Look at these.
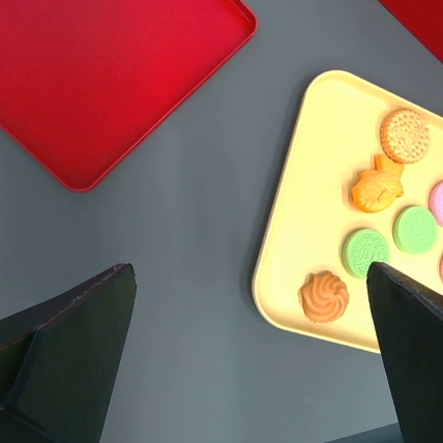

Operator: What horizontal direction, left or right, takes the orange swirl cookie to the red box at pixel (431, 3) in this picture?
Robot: right
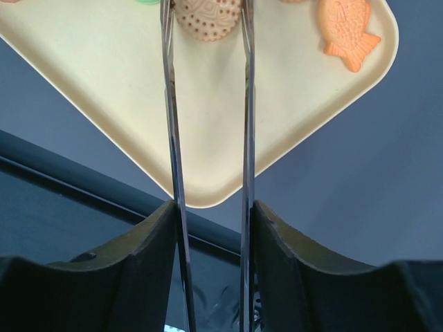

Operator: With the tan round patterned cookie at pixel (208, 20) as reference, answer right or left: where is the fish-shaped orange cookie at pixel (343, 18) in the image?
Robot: right
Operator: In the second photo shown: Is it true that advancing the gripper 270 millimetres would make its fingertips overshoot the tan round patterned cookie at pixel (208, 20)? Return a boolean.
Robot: true
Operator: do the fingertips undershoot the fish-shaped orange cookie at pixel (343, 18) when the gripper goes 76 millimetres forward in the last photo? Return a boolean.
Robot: true
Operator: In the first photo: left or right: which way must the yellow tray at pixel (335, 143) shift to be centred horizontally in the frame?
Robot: left
